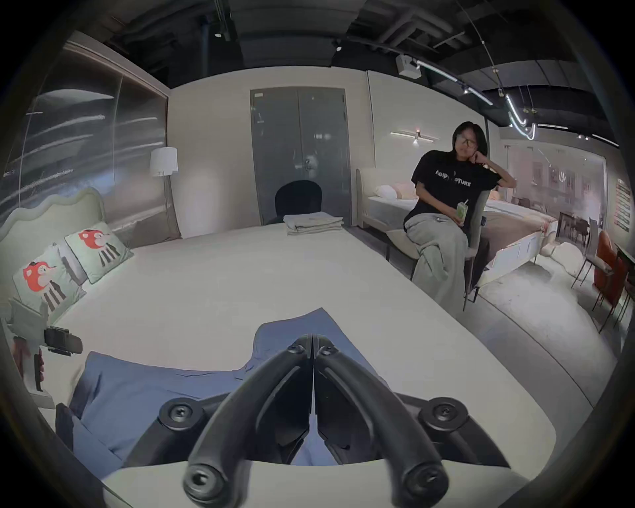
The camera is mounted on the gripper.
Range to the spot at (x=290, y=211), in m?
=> It's 1.846 m away.
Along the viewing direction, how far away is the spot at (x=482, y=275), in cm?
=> Roughly 97.0 cm from the viewpoint.
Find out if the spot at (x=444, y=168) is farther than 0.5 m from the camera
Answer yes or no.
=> yes
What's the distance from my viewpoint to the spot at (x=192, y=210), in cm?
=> It's about 242.3 cm away.
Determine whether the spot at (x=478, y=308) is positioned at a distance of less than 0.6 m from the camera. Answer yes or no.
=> no
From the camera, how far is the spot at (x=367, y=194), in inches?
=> I'd estimate 105.5 in.
